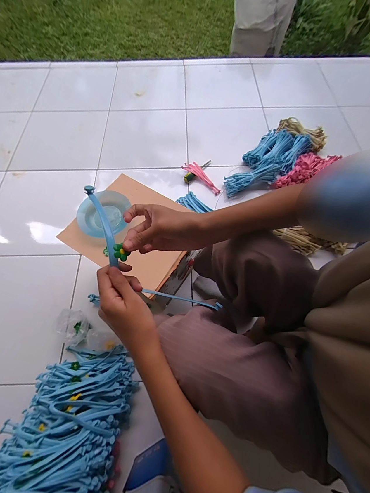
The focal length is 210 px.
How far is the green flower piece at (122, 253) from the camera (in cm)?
25.3
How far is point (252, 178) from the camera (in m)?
0.803
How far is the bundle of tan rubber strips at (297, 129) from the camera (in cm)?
93.0
